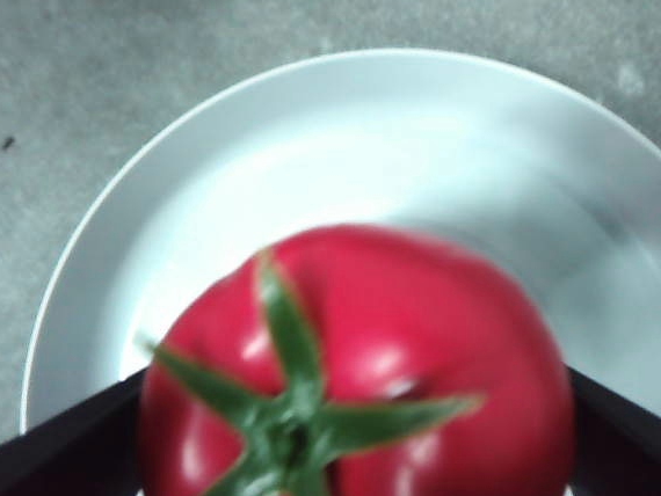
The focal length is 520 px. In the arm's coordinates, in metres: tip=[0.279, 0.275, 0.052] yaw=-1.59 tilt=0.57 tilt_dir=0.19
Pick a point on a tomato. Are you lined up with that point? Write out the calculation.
Tomato: at (413, 322)
Going straight down, the gripper lands at: (359, 374)
Gap right in the picture ≈ 0.014 m
Gap up in the picture ≈ 0.010 m
Picture right, in the arm's axes = (cos(yaw), sin(yaw)) = (cos(-1.59), sin(-1.59)) = (-0.019, -1.000)
Picture up, in the arm's axes = (-sin(yaw), cos(yaw)) = (1.000, -0.019)
Move = gap right × picture right + gap up × picture up = 0.014 × (-0.019, -1.000) + 0.010 × (1.000, -0.019) = (0.010, -0.014) m
Target = tip + move = (0.279, 0.275) + (0.010, -0.014) = (0.289, 0.261) m
Length of the move = √(0.010² + (-0.014)²) = 0.017 m
Lined up (within 0.02 m)? 0.017 < 0.02, so yes
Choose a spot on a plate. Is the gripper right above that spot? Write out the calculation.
Plate: at (476, 152)
Going straight down, the gripper lands at: (359, 374)
Gap right in the picture ≈ 0.031 m
Gap up in the picture ≈ 0.061 m
Picture right, in the arm's axes = (cos(yaw), sin(yaw)) = (cos(-1.59), sin(-1.59)) = (-0.019, -1.000)
Picture up, in the arm's axes = (-sin(yaw), cos(yaw)) = (1.000, -0.019)
Move = gap right × picture right + gap up × picture up = 0.031 × (-0.019, -1.000) + 0.061 × (1.000, -0.019) = (0.060, -0.032) m
Target = tip + move = (0.279, 0.275) + (0.060, -0.032) = (0.339, 0.243) m
Length of the move = √(0.060² + (-0.032)²) = 0.068 m
Lined up (within 0.02 m)? 0.068 ≥ 0.02, so no
